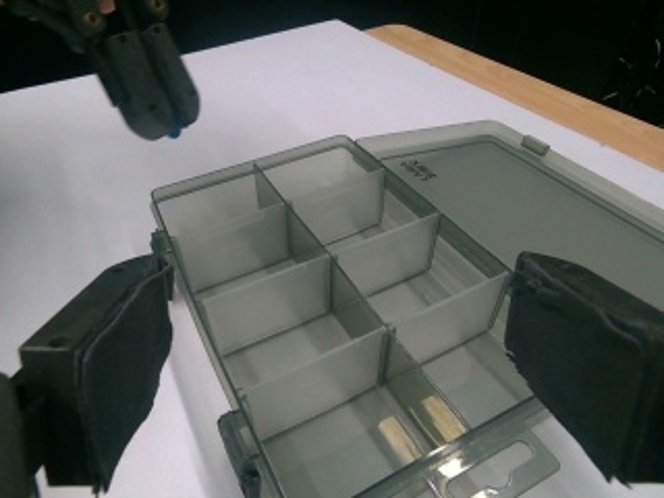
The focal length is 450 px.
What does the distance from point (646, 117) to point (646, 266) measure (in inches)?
68.82

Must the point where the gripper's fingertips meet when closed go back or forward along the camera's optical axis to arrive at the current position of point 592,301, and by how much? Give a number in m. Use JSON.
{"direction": "back", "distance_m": 0.039}

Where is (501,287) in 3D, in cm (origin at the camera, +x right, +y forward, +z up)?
(7.5, 20.7, -1.7)

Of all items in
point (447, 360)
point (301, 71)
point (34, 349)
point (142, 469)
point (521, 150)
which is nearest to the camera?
point (34, 349)

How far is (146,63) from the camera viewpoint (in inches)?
6.64

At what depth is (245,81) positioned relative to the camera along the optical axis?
18.44 inches

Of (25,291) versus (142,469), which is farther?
(25,291)

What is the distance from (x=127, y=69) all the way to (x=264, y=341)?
0.137 metres

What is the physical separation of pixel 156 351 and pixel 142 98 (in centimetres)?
12.3

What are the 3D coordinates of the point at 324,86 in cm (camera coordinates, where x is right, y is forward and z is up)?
(-0.8, 45.7, 16.5)

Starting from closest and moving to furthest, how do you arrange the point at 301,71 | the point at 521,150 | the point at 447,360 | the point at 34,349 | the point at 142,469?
1. the point at 34,349
2. the point at 142,469
3. the point at 447,360
4. the point at 521,150
5. the point at 301,71

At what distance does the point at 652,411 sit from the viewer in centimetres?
6.5

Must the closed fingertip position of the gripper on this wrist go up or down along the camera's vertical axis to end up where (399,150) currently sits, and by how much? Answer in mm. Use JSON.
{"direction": "up", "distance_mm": 79}

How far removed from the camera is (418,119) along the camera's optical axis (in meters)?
0.400

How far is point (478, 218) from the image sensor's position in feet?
0.945

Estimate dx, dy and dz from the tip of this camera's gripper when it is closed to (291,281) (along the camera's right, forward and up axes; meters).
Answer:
(-0.019, 0.096, -0.008)

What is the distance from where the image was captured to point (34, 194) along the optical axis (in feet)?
1.062

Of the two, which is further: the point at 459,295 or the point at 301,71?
the point at 301,71

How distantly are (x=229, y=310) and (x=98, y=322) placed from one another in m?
0.138

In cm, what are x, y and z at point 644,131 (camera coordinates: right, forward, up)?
(27.1, 41.1, 10.2)

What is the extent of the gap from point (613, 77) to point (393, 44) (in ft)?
3.971

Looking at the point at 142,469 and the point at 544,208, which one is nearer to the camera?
the point at 142,469

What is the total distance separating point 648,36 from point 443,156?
1559 millimetres

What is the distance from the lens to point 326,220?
269 mm

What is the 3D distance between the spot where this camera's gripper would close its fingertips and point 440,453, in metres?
0.075

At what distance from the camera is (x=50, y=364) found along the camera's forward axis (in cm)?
5.8

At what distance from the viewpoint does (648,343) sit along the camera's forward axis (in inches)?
2.52
